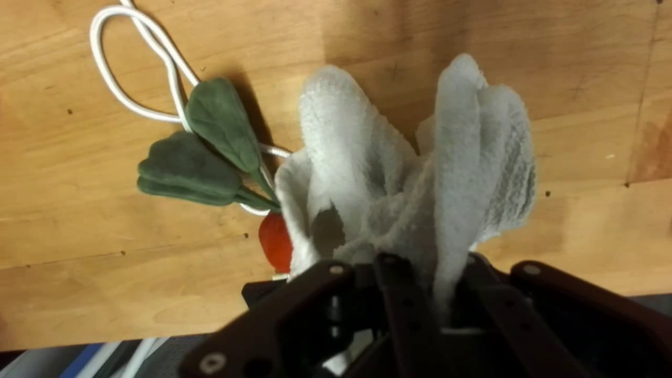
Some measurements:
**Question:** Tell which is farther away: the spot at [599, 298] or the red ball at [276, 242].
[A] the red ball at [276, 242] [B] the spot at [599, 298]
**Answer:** [A]

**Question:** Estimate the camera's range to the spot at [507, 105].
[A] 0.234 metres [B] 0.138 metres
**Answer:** [B]

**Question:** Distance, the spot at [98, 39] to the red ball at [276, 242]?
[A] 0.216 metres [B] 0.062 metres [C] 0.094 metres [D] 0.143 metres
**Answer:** [A]

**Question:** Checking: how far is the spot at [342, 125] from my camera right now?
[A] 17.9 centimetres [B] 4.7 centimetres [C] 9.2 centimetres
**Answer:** [A]

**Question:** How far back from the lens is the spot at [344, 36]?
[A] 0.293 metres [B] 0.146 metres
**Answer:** [A]

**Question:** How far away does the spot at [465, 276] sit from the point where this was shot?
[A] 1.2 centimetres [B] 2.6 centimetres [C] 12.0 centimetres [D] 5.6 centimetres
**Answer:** [C]

